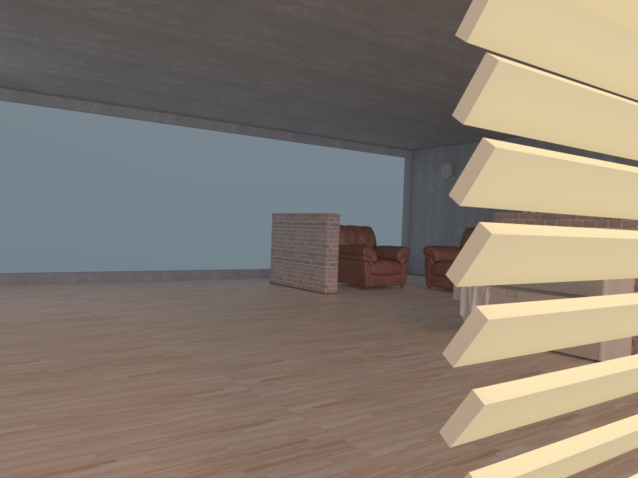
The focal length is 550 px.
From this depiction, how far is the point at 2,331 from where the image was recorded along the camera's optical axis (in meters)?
4.15

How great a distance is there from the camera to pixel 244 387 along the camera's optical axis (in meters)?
2.93

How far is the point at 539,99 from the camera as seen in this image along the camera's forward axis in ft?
1.51

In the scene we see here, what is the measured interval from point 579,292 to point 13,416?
3.54 meters

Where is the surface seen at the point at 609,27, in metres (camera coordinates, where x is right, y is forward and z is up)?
(0.26, 0.50, 0.19)

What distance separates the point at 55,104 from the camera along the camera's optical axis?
23.9 ft

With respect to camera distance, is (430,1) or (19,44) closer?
(430,1)

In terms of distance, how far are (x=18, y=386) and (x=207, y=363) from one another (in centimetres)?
103

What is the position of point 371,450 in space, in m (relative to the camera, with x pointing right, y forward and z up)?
(0.21, 2.16, -0.83)

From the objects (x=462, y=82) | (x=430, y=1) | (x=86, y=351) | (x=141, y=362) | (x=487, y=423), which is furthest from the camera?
(x=462, y=82)

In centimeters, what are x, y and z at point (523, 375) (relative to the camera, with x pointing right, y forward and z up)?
(125, 339, -84)

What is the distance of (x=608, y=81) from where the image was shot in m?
0.55

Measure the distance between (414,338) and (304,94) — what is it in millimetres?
3548

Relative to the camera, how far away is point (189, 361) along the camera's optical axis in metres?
3.45

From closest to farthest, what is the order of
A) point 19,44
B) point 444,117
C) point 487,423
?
point 487,423
point 19,44
point 444,117

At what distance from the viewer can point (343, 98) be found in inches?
269

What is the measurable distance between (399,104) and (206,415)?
540cm

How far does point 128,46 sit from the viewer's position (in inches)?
200

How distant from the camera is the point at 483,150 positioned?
0.42m

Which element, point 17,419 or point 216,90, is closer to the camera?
point 17,419

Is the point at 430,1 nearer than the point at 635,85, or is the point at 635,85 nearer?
the point at 635,85

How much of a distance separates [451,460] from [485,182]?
6.27 ft

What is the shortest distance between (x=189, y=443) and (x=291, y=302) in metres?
4.13
